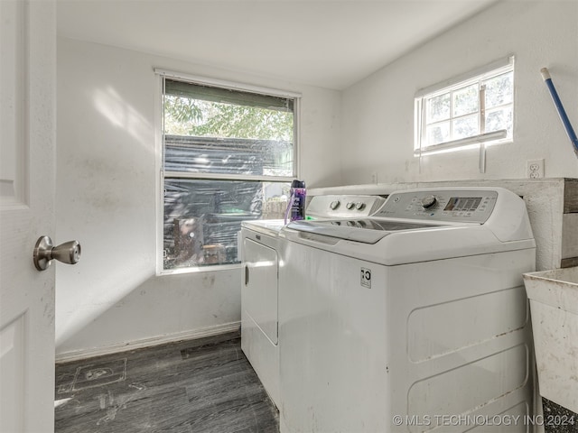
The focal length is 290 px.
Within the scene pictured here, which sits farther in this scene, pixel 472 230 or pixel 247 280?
pixel 247 280

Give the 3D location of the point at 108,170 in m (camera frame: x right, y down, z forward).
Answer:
(-1.32, -0.34, 2.11)

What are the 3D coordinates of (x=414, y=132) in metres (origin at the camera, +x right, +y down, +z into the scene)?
(0.94, -0.63, 2.15)

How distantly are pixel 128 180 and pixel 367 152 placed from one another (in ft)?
6.52

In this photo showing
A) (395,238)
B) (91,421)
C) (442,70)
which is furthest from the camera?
(442,70)

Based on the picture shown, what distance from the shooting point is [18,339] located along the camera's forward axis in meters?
0.52

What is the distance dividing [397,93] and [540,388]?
204 cm

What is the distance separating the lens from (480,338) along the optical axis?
895mm

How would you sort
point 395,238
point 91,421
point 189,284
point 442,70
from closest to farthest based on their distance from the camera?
point 395,238, point 91,421, point 442,70, point 189,284

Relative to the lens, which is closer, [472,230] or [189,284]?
[472,230]

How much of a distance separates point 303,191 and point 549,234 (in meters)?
1.07

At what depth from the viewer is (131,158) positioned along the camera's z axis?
2.16 m

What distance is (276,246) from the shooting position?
4.81 feet

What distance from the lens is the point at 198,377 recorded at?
184 cm

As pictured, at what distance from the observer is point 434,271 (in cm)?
80

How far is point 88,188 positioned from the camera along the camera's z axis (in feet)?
6.76

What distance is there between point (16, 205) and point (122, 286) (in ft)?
6.19

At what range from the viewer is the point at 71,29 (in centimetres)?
190

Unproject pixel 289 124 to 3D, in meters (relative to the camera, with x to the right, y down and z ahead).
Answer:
(0.00, -0.88, 2.75)

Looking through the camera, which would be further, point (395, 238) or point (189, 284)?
point (189, 284)

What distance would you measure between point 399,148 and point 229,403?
2104mm

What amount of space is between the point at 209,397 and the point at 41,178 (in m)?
1.55

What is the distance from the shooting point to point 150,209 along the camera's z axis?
223cm
